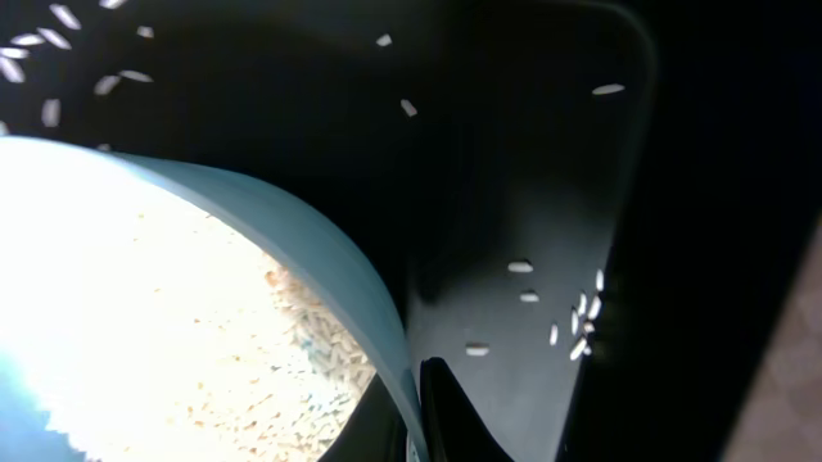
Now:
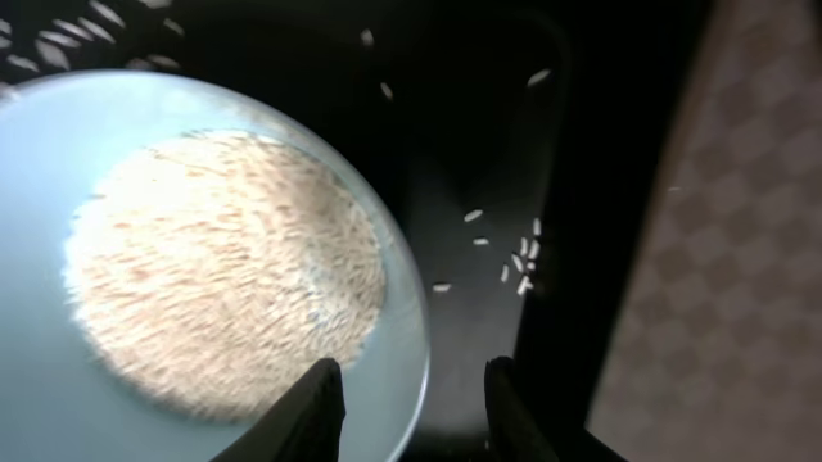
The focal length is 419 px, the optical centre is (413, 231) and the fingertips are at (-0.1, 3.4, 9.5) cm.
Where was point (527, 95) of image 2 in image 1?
[592, 114]
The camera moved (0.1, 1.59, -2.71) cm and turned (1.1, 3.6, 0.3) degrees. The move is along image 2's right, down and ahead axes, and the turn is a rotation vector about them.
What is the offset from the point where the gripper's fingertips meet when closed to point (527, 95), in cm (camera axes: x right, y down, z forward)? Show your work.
Match in image 1: (592, 114)
Lens distortion: small
With the camera's turn undone = (592, 114) rotated by (-1.1, -3.6, -0.3) degrees = (560, 124)
Parallax in x = 560 − 527 = 33 px
Pixels from centre = 560 − 413 = 147 px
Depth = (focal length × move right − pixels from centre × move ahead) / parallax = (419 × 0.1 − 147 × (-2.71)) / 33 = (41.9 − (-398.37)) / 33 = 440.27 / 33 = 13.3 cm
Right of the camera = (x − centre x) × depth / focal length = (527 − 413) × 13.3 / 419 = 3.6 cm
Down from the camera = (y − centre y) × depth / focal length = (95 − 231) × 13.3 / 419 = -4.3 cm
Offset = (right, down, depth) − fingertips = (3.6, -4.3, 13.3) − (-0.1, 3.4, 9.5) = (3.7, -7.7, 3.8) cm
Would closing now pinch that exact spot? no
